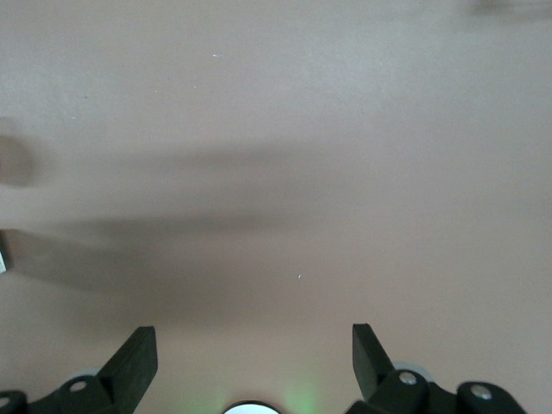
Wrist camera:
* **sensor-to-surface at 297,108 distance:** 49 centimetres
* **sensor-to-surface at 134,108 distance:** 51 centimetres
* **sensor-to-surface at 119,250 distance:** 58 centimetres
